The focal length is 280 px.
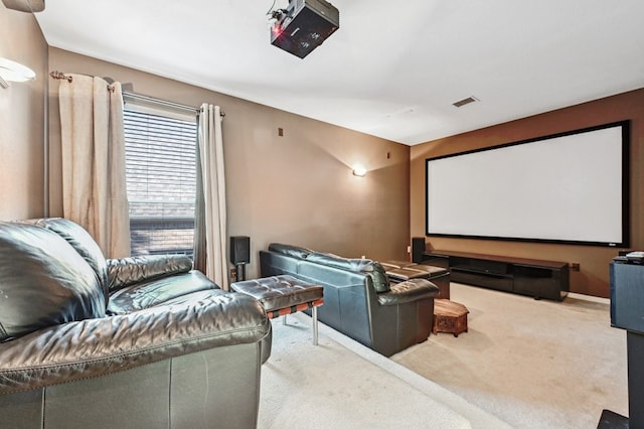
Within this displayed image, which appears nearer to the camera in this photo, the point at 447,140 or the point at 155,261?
the point at 155,261

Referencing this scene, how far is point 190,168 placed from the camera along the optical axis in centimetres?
312

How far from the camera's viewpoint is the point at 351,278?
2199mm

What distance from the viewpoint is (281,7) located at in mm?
2004

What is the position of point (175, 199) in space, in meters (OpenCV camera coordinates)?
(-1.60, -0.16, 3.03)

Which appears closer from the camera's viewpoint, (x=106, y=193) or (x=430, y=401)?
(x=430, y=401)

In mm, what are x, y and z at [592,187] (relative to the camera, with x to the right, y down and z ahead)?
(3479, -343, 3557)

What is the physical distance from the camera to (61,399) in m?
0.81

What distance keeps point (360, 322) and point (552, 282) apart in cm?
297

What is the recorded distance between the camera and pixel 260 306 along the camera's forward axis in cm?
108

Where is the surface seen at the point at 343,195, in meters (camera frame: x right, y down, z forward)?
(0.36, -0.31, 4.60)

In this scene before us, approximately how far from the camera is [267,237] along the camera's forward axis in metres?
3.68

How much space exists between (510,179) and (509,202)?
359 mm

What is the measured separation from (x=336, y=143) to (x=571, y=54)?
287 cm

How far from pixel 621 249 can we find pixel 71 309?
512 cm

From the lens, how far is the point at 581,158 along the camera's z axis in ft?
11.9

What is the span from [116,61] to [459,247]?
544 cm

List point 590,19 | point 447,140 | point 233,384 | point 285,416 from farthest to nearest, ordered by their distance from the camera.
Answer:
point 447,140 > point 590,19 > point 285,416 > point 233,384

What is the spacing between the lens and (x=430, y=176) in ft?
17.7

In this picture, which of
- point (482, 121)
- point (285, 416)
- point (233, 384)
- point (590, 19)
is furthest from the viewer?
point (482, 121)

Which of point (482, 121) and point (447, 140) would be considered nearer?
point (482, 121)

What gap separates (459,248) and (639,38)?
339 centimetres

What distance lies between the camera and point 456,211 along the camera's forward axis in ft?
16.3
